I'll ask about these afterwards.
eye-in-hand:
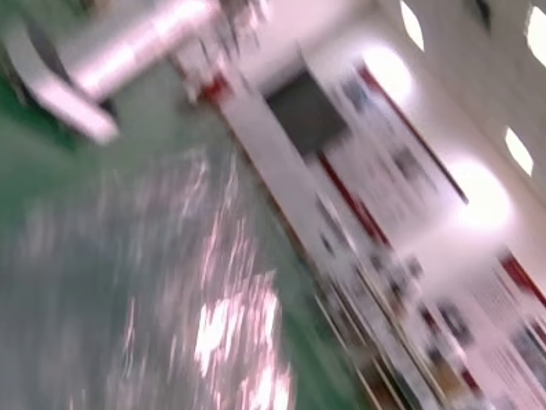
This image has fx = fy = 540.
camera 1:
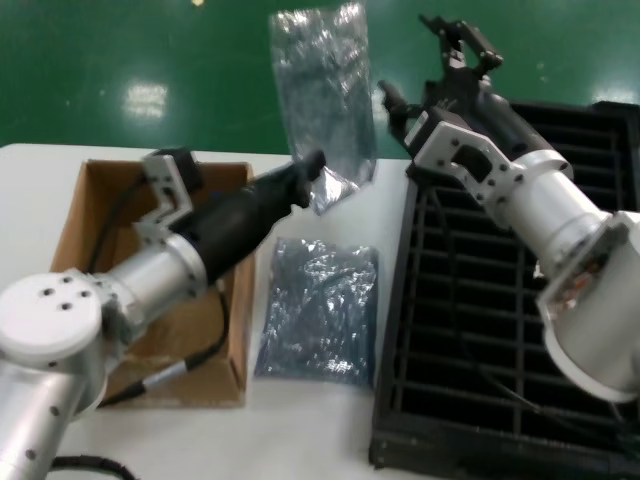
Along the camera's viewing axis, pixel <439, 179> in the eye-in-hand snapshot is 7.2 meters out.
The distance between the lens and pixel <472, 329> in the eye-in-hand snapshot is 6.6 meters.
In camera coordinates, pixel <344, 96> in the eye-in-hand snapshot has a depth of 7.7 meters.
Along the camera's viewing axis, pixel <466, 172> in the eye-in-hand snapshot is 7.2 meters out.
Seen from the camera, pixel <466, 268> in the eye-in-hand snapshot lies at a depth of 6.9 meters.
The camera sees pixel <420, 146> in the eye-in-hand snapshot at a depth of 7.3 meters.
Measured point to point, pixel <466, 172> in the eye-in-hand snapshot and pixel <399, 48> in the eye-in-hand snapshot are 2.0 meters apart.
